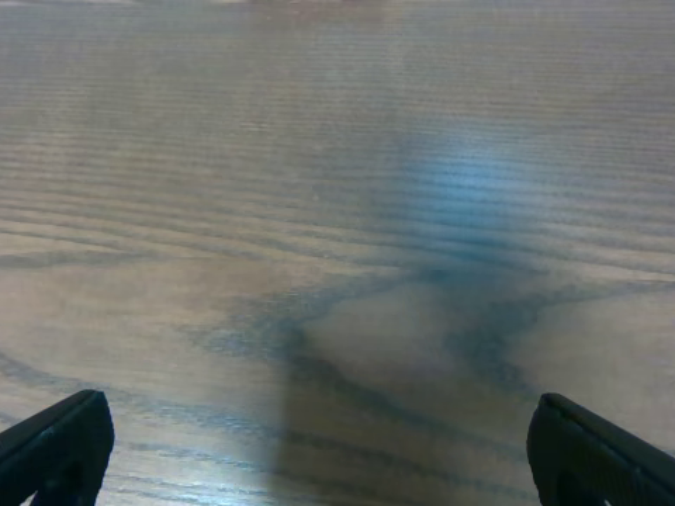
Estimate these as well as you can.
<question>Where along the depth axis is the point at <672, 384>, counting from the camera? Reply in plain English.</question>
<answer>Approximately 18.5 centimetres.</answer>
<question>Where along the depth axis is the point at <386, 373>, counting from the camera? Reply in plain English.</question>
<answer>Approximately 19.1 centimetres.</answer>
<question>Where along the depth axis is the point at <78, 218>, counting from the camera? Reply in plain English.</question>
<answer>Approximately 22.9 centimetres.</answer>
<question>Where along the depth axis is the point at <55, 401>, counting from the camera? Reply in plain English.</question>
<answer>Approximately 19.1 centimetres.</answer>
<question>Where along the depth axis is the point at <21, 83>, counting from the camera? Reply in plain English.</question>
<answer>Approximately 27.1 centimetres.</answer>
